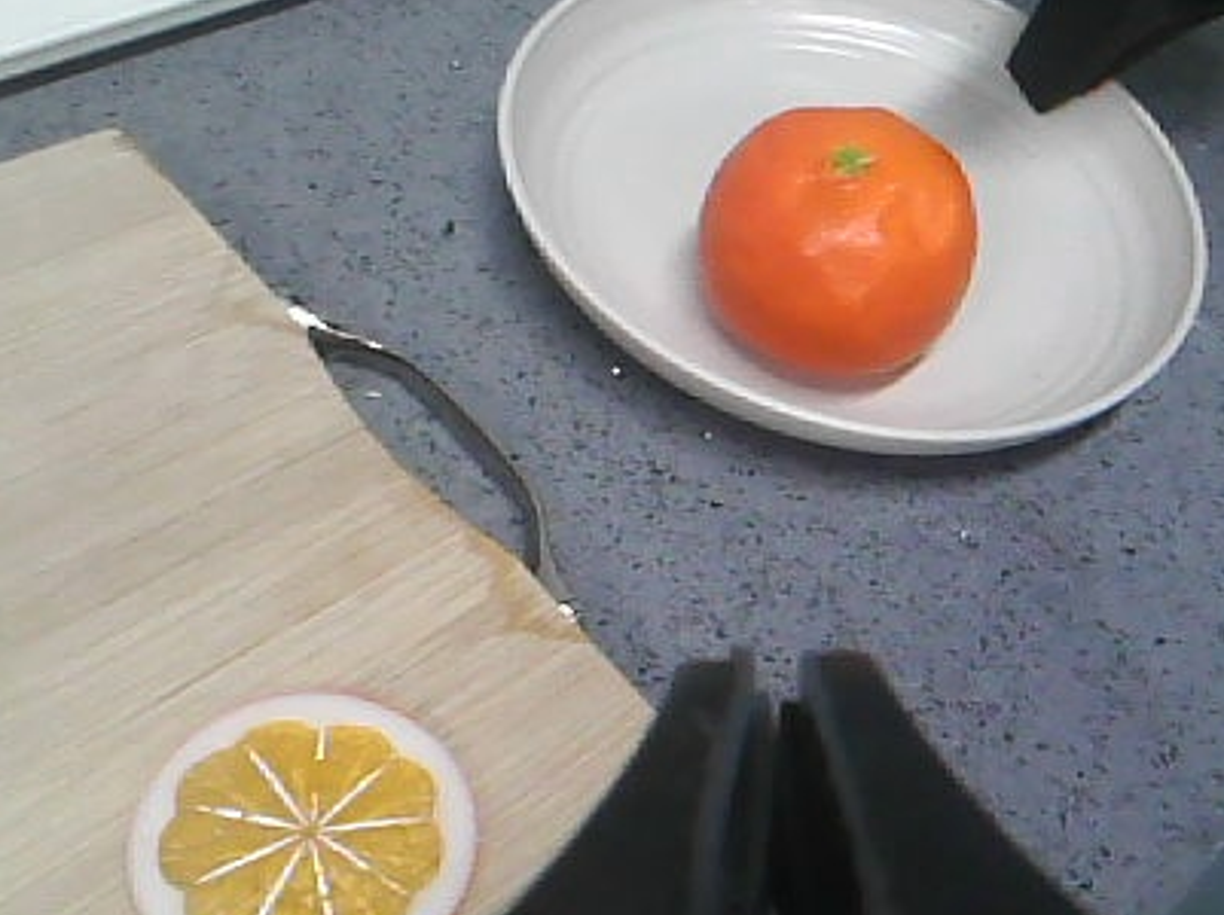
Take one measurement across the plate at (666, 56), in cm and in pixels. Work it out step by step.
Real size ~ 19.6 cm
Opposite edges: (505, 86), (1194, 316)
Size in the image = sqrt((1194 - 505)**2 + (316 - 86)**2) = 726 px
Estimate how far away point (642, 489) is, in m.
0.360
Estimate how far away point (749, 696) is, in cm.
11.5
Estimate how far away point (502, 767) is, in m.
0.287
